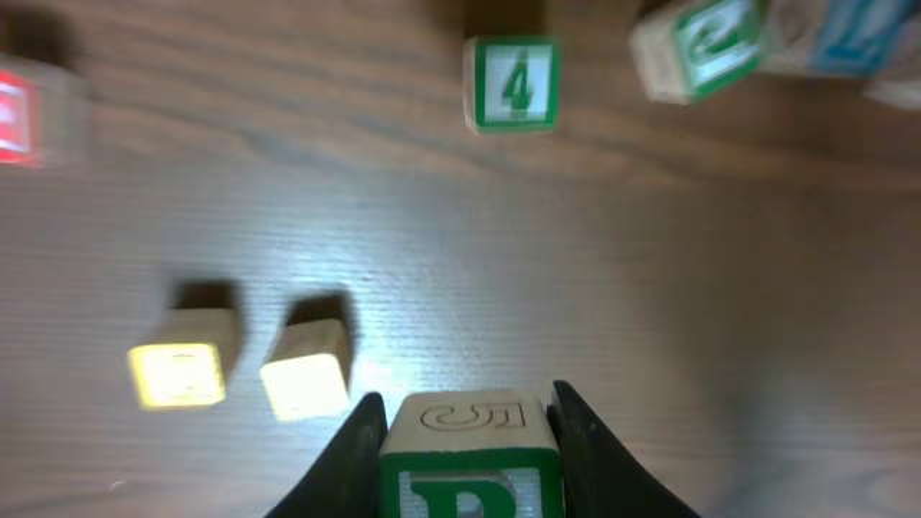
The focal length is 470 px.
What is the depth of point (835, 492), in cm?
31.1
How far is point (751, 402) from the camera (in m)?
0.27
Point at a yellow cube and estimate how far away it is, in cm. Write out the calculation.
Position in the image: (305, 369)
Endpoints: (297, 324), (314, 416)
Apparent size = √((314 - 297)² + (416 - 324)²) = 94 px
Physical size ≈ 4.2 cm
Depth = focal length × physical size / apparent size = 470 × 4.2 / 94 = 21.0 cm
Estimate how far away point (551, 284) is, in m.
0.23
